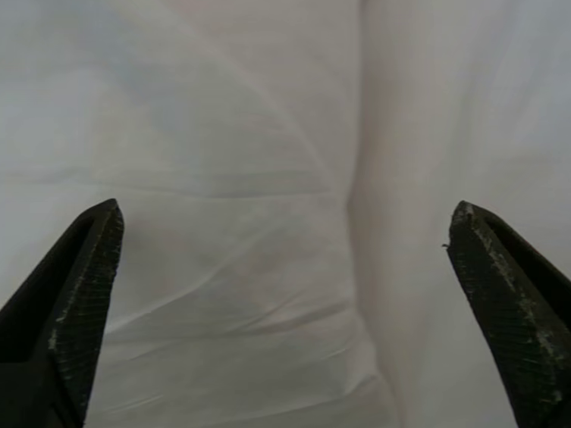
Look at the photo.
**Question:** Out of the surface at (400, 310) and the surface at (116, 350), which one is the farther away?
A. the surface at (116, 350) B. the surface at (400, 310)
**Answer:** B.

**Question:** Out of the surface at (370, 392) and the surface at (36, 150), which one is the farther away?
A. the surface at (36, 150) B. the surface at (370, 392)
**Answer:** B.

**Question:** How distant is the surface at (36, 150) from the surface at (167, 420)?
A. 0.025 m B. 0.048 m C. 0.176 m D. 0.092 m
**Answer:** D.

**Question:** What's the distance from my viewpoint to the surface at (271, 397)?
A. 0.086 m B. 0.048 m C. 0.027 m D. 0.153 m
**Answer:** D.

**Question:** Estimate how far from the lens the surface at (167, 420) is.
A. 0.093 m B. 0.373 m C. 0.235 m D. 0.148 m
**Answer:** D.

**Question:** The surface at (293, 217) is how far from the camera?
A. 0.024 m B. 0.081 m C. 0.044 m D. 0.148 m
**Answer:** D.

